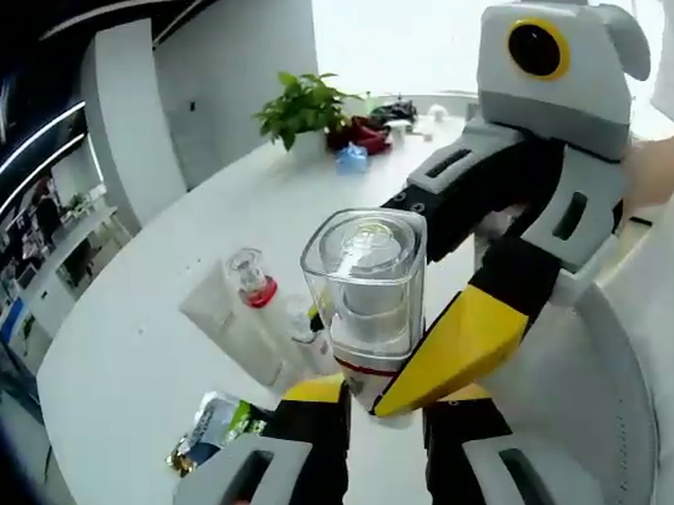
How much more depth does the red-collared bottle at pixel (255, 283) have than the surface at (512, 127)?
Options: 0.056 m | 0.093 m | 0.156 m
Answer: 0.156 m
How far is the potted plant at pixel (302, 109) from where the picture was taken?
Options: 1.811 m | 0.848 m
Answer: 0.848 m
Compute the depth difference, the printed sachet at pixel (212, 428) minus the white tube at pixel (230, 318).
Options: 0.078 m | 0.040 m
Answer: 0.040 m
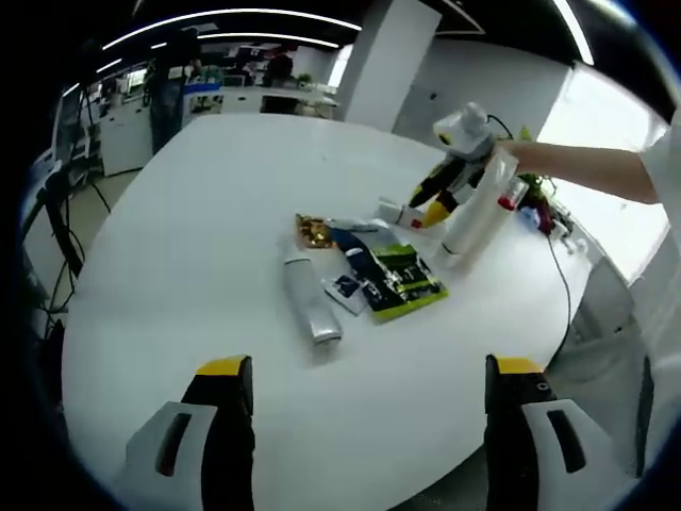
How much more depth does the surface at (351, 241) have than the silver tube at pixel (309, 303)?
Options: 0.196 m | 0.357 m | 0.108 m | 0.059 m
Answer: 0.108 m
How far is the gold wrapper at pixel (311, 230) from where the picture was taken?
Options: 0.405 m | 0.196 m | 0.282 m | 0.137 m
Answer: 0.282 m
Compute the depth difference, the potted plant at pixel (537, 197) minus the surface at (319, 162).
Options: 0.341 m | 0.070 m | 0.750 m | 0.155 m
Answer: 0.341 m
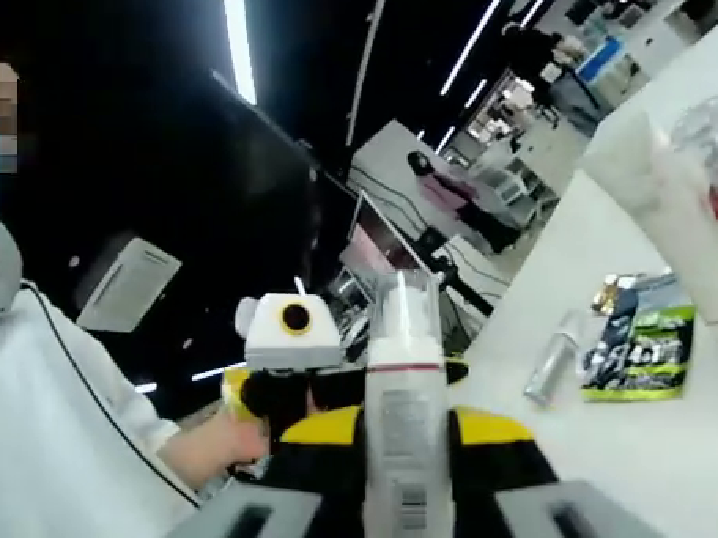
How much more depth does the surface at (362, 65) have than the surface at (630, 501)?
Options: 0.880 m | 2.020 m | 1.334 m | 3.061 m
Answer: 3.061 m
How far is the surface at (547, 22) from where the picture was taken?
Options: 4.967 m | 3.434 m
Answer: 3.434 m
Compute the depth difference, the surface at (636, 62) minus the surface at (247, 359).
Options: 0.982 m | 0.267 m | 0.412 m | 0.636 m
Answer: 0.982 m
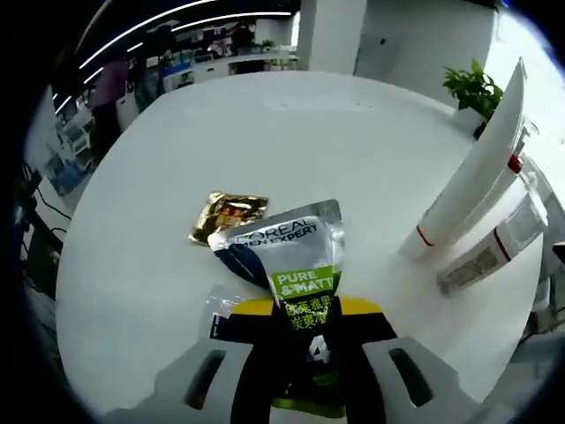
How much more depth does the white table at pixel (265, 132) have than the gold sachet at pixel (229, 215)?
Options: 0.043 m | 0.066 m | 0.100 m | 0.029 m
Answer: 0.100 m
How far is the surface at (237, 190) from where the picture was taken?
Options: 0.191 m | 0.294 m
Answer: 0.191 m
Compute the depth difference, the surface at (288, 196) minus the surface at (360, 294).
Options: 0.059 m | 0.110 m
Answer: 0.059 m
